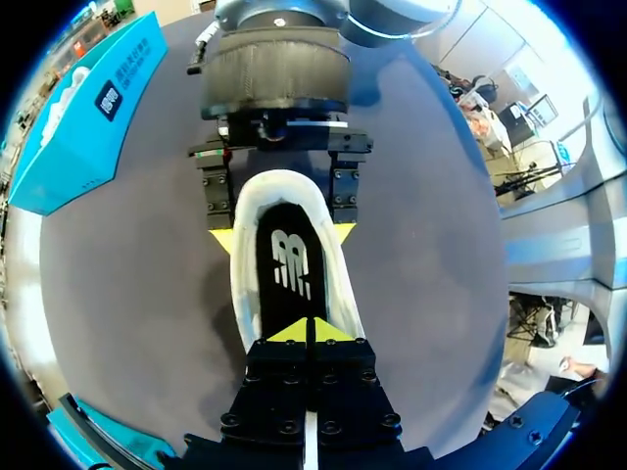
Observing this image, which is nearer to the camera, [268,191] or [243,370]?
[268,191]

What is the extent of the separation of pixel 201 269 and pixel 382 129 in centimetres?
29.1

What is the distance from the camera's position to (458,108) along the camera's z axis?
30.0 cm

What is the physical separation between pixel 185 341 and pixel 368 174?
289 millimetres

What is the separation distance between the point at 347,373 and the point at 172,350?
0.709ft

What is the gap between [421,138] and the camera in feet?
0.856

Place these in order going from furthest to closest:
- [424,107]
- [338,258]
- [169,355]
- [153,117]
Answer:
[424,107], [153,117], [169,355], [338,258]

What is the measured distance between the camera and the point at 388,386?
0.203 metres

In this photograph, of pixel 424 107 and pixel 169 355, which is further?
pixel 424 107

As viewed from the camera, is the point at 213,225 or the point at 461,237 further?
the point at 461,237

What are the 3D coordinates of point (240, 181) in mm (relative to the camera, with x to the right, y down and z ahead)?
(-79, -64, 213)

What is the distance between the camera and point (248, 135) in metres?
0.128

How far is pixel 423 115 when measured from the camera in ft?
0.893

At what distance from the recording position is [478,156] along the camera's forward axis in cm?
28.4

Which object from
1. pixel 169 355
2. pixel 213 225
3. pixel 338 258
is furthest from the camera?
pixel 169 355

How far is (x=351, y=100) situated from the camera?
25.1 centimetres

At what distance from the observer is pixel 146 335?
170 millimetres

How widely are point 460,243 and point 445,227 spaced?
1.55 inches

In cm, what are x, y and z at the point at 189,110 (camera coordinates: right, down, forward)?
(-17.6, -18.7, 21.6)

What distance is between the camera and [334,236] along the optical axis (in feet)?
0.392

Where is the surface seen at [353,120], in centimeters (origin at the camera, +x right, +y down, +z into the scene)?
(5.6, -16.2, 24.5)

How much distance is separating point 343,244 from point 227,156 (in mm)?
143

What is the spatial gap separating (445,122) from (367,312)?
14.06 inches
